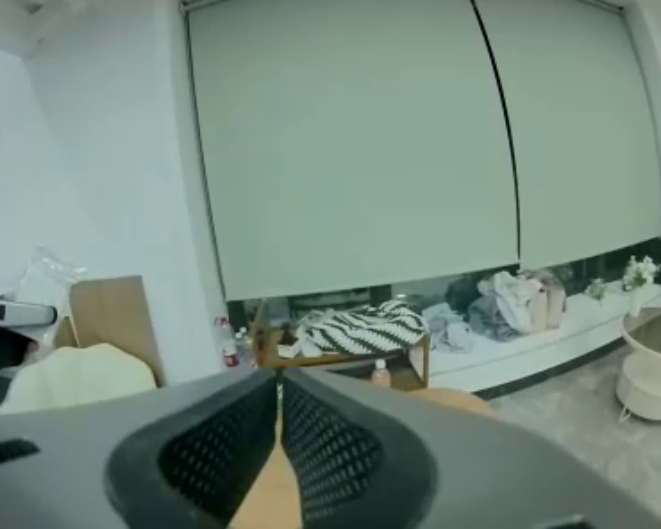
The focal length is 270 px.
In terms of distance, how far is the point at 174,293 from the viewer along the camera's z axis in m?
1.264

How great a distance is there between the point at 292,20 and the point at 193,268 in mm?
1475

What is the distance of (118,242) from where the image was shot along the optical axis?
3.919ft

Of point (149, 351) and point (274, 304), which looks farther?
point (274, 304)

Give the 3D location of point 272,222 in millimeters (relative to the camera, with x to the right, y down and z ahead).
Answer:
(-307, -223, 1403)

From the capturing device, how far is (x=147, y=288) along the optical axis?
1254mm

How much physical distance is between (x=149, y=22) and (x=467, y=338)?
2.475 m

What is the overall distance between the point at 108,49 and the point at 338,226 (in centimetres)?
171.5

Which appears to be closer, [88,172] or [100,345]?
[88,172]

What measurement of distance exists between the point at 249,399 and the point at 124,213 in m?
1.539

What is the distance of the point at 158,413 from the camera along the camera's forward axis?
0.201ft

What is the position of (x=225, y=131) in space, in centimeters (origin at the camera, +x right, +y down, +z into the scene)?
(-54.9, -72.1, 128.0)

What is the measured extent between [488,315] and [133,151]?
2.175m

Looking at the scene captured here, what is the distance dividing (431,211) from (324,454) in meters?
1.500

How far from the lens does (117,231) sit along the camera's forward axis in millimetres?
1181

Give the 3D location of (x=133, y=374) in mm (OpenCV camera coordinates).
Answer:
(-1055, 636, 1203)

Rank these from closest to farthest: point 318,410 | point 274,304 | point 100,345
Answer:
point 318,410 → point 100,345 → point 274,304

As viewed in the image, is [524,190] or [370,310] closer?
[370,310]

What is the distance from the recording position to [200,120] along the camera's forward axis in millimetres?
1257

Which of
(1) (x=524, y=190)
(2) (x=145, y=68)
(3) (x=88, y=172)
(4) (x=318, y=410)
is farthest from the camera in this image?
(1) (x=524, y=190)

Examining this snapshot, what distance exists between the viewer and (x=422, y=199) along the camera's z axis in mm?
1417

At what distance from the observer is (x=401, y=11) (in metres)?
1.177

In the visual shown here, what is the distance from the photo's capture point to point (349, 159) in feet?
4.439
